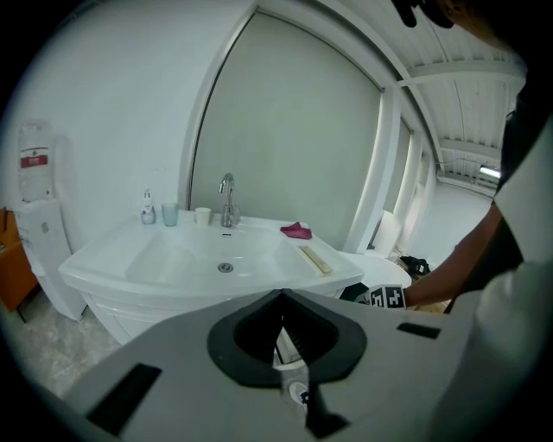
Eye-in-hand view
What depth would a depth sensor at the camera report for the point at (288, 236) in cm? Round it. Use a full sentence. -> Measured from the camera, the point at (288, 236) is 73 cm away.
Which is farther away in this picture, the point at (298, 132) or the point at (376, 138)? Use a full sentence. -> Between the point at (376, 138) and the point at (298, 132), the one that lies farther from the camera is the point at (376, 138).
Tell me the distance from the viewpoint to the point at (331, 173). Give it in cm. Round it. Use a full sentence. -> The estimated depth of the point at (331, 173) from the camera is 103 cm.
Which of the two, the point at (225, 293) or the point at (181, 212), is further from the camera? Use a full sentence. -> Measured from the camera, the farther of the point at (225, 293) and the point at (181, 212) is the point at (181, 212).
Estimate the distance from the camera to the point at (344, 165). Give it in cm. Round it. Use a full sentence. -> From the lens, the point at (344, 165) is about 106 cm away.
